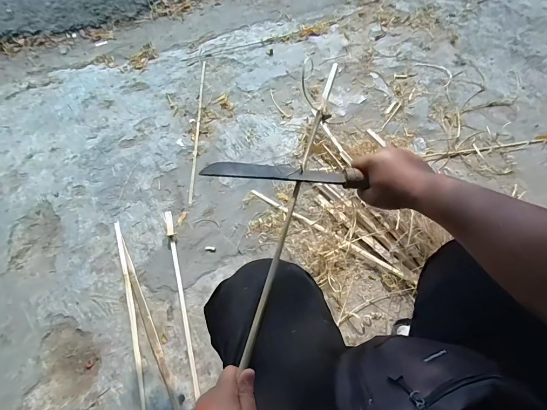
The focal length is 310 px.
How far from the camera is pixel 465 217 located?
35.0cm

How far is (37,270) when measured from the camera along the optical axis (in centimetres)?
97.1

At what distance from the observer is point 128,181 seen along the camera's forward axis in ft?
3.768

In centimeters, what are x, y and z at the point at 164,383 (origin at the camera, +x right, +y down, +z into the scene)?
(-26.3, 43.5, 75.6)

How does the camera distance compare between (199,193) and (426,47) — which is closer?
(199,193)

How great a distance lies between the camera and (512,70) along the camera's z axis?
1.231 m

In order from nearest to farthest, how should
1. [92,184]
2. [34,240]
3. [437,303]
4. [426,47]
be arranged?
[437,303], [34,240], [92,184], [426,47]

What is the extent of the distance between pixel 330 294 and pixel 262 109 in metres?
0.818

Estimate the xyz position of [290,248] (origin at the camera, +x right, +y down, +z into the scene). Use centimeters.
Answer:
(5.3, 13.2, 92.6)

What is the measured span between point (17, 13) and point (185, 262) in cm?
180.8

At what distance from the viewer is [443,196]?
37.0cm

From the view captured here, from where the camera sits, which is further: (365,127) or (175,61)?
(175,61)

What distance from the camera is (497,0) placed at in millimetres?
1515

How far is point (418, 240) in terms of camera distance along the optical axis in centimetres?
78.8

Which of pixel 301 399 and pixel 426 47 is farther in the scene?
pixel 426 47

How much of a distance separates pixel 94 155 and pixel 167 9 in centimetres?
100.9

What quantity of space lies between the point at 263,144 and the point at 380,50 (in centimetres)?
73.8

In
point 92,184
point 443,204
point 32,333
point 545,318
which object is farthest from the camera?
point 92,184

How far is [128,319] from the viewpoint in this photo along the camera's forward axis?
85.4 centimetres

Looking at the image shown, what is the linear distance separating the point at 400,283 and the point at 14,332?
105.6 centimetres

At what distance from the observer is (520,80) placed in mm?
1202

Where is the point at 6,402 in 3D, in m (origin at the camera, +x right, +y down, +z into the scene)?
(-0.638, 0.477, 0.767)

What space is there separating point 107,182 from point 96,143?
0.760ft
